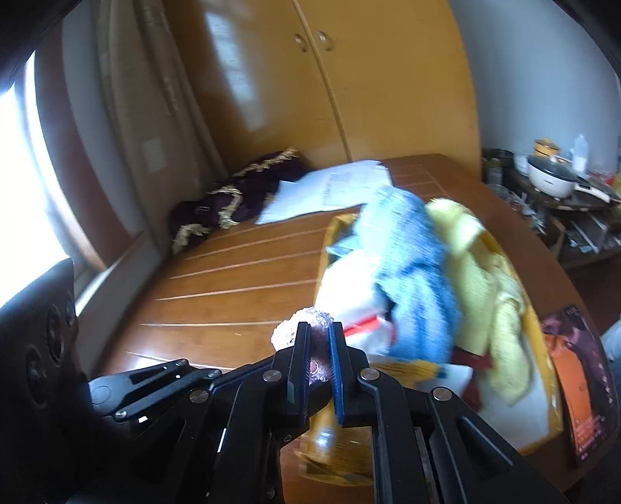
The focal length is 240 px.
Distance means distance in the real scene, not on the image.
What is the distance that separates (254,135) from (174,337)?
24.22 inches

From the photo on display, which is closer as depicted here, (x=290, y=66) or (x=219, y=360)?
(x=219, y=360)

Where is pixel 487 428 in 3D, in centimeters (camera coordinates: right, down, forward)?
(5.2, 4.9, 4.6)

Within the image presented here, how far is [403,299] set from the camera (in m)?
0.14

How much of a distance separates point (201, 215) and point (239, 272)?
29.0cm

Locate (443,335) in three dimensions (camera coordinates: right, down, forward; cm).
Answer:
(7.7, 4.2, 12.8)

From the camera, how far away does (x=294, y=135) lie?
0.63 metres

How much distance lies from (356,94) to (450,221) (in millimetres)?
543

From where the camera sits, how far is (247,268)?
35.9 cm

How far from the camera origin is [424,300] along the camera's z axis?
0.438ft

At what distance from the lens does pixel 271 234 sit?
0.43 metres

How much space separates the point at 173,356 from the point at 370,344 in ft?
0.81

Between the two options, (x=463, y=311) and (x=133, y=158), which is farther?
(x=133, y=158)

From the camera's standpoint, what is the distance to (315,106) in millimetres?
562

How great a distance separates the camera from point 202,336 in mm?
267

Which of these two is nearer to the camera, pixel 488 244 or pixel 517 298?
pixel 517 298

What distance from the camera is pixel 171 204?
527 millimetres

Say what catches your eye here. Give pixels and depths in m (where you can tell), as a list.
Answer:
- yellow tray (551,411)
- wardrobe (349,78): 0.484 m
- dark purple fringed cloth (233,194): 0.526 m
- blue towel (411,279): 0.139 m
